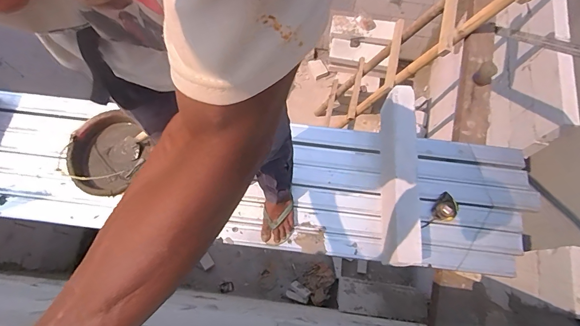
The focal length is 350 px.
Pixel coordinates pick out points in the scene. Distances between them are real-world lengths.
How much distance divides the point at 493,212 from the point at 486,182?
4.31 inches

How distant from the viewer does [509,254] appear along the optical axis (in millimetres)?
1159

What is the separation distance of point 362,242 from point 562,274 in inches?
30.48

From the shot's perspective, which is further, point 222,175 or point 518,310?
point 518,310

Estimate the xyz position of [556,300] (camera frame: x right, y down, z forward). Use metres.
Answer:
(0.991, 0.513, 1.285)

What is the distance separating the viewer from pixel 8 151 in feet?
4.428

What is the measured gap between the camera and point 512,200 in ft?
4.075

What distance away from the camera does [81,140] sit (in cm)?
117.7

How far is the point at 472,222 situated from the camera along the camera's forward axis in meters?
1.215

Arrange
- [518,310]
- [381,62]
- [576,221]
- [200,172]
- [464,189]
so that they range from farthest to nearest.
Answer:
[381,62]
[576,221]
[518,310]
[464,189]
[200,172]

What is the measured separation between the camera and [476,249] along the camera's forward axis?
3.855ft

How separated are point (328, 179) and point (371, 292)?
1341 mm

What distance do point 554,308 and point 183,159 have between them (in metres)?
1.588

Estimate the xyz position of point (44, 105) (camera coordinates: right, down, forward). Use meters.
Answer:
(-0.974, -0.230, 1.424)

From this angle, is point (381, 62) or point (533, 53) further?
point (381, 62)

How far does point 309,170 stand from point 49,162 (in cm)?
96.9

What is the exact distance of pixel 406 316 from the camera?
221.6 cm

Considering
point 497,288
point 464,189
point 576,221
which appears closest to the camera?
point 464,189

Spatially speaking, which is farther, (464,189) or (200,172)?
(464,189)

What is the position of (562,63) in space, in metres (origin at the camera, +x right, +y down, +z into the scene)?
(1.221, -0.448, 1.537)

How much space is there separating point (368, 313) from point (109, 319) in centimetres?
234.7

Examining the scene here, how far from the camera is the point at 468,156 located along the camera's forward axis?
4.267 feet

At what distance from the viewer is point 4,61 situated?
207.6cm
